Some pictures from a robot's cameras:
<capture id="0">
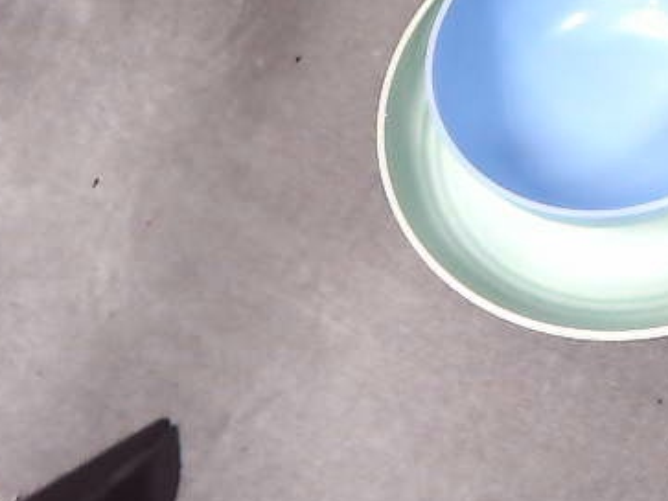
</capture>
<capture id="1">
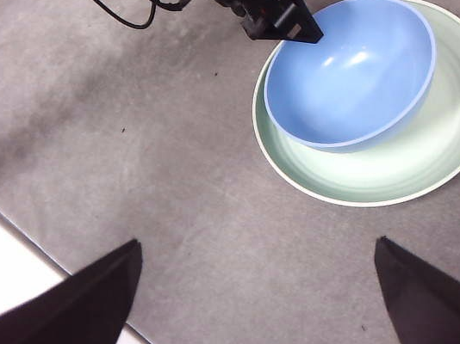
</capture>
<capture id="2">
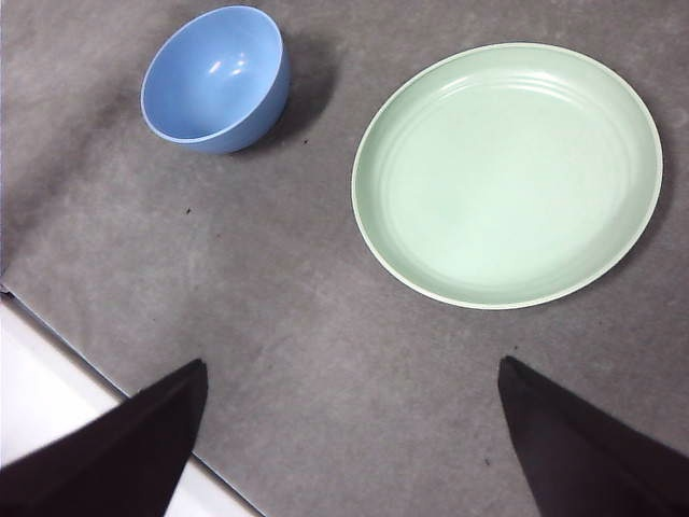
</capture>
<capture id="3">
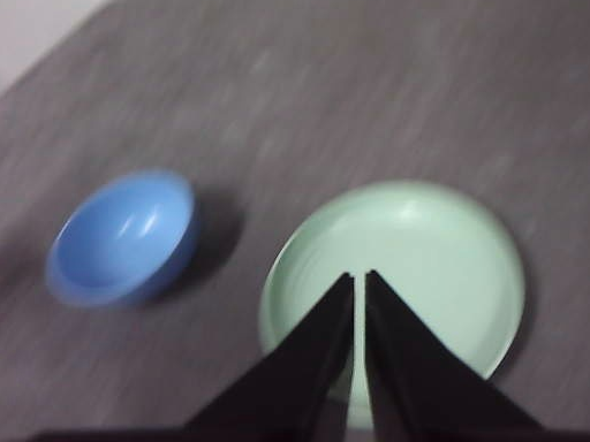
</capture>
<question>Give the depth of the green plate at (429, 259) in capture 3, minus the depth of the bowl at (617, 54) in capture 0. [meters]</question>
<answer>0.060 m</answer>
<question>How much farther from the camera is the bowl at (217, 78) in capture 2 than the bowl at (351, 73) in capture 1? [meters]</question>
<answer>0.099 m</answer>
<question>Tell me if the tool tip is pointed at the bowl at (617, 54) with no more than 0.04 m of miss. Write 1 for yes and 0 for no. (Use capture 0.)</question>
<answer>0</answer>
